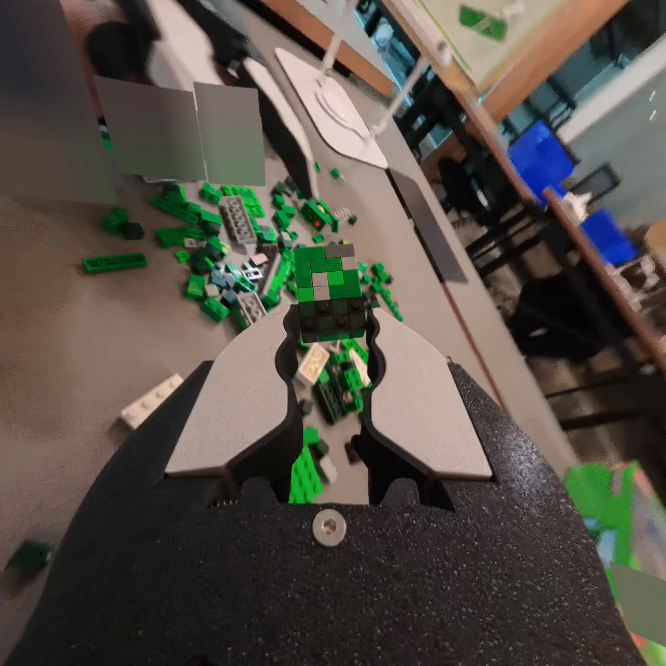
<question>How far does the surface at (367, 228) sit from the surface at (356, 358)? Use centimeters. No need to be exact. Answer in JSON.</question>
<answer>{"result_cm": 22}</answer>
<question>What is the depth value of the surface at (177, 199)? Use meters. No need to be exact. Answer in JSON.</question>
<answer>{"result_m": 0.22}</answer>
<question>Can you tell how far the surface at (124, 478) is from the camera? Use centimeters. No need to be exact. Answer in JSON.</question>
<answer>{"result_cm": 6}</answer>
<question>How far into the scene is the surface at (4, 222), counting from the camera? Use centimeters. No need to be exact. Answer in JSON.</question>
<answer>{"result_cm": 15}</answer>
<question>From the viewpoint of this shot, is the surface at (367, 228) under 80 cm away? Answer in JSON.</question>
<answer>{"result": true}</answer>
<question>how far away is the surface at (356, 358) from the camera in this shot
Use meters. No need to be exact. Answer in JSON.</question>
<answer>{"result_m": 0.26}</answer>
